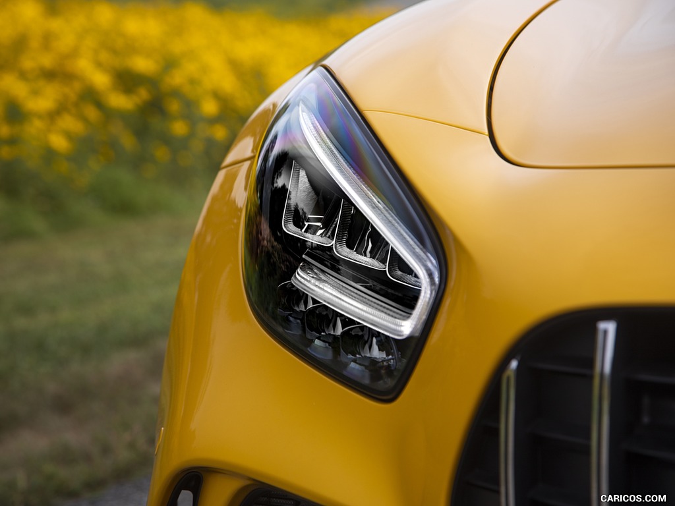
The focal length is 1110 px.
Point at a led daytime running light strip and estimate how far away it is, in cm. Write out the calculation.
Pixel: (383, 227)
Endpoints: (300, 102), (403, 337)
Apparent span = sqrt((403 - 300)^2 + (337 - 102)^2) = 257 px
True span ≈ 25.7 cm
Distance from the camera = focal length * true span / apparent span = 1110 * 25.7 / 257 = 111.0 cm
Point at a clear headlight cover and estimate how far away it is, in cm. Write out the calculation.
Pixel: (338, 244)
Endpoints: (300, 84), (381, 397)
Apparent span = sqrt((381 - 300)^2 + (397 - 84)^2) = 323 px
True span ≈ 33.2 cm
Distance from the camera = focal length * true span / apparent span = 1110 * 33.2 / 323 = 114.1 cm
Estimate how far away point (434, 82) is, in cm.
119.9
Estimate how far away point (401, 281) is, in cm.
108.9
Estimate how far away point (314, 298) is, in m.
1.132
